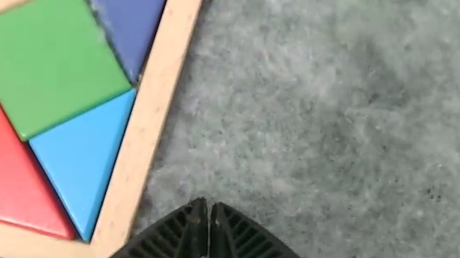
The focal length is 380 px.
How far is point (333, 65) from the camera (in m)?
0.138
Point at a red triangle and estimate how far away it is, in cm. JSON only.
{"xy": [7, 187], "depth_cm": 11.3}
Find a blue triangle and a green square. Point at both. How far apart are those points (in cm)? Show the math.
Blue triangle: pixel (76, 151), depth ≈ 11.7 cm
Green square: pixel (49, 64), depth ≈ 11.5 cm
Difference in the image plane ≈ 2.8 cm
Depth difference = 11.7 - 11.5 = 0.2 cm
Straight-line distance = sqrt(difference in the image plane^2 + depth difference^2) = sqrt(2.8^2 + 0.2^2) = 2.8 cm
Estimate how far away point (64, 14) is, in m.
0.116
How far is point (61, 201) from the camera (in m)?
0.117
